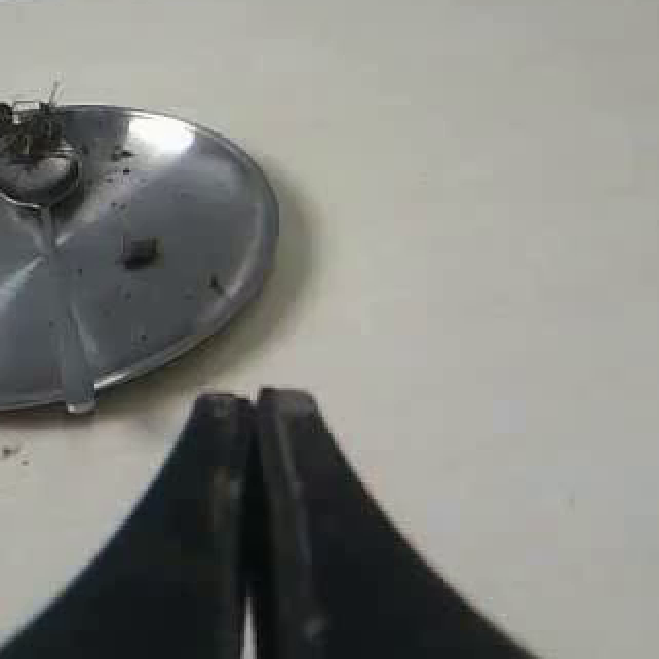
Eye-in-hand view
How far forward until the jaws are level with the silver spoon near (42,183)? ~33.2 cm.
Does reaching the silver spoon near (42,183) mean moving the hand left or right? Left.
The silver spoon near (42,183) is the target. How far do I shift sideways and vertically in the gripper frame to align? 9.5 cm to the left / 8.4 cm down.
